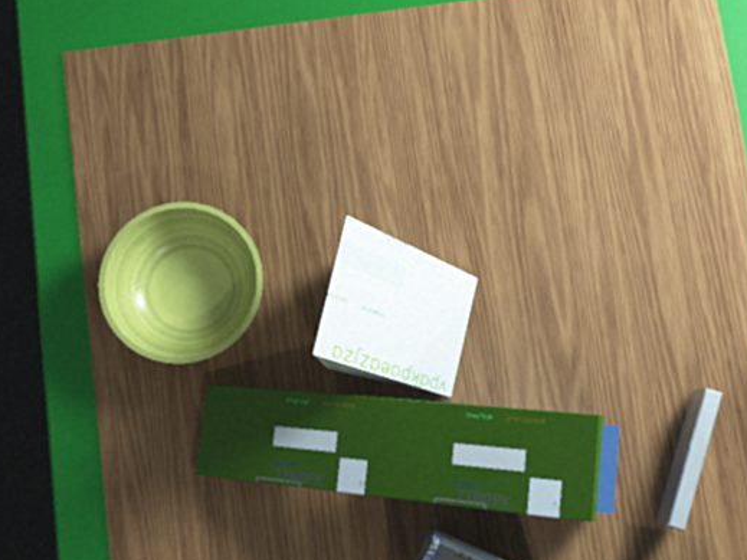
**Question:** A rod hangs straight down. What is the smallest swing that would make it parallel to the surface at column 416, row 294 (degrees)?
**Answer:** 38

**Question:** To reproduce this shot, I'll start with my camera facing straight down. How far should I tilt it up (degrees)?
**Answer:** 10

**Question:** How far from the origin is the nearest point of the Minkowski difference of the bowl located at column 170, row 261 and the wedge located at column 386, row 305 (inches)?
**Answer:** 1.6

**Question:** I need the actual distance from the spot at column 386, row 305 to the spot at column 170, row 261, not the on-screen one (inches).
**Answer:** 5.2

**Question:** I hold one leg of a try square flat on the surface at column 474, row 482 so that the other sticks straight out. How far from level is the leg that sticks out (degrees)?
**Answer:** 68

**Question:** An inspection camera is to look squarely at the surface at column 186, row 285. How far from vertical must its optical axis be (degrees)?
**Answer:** 0

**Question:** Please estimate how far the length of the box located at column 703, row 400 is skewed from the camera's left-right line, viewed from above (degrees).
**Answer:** 72

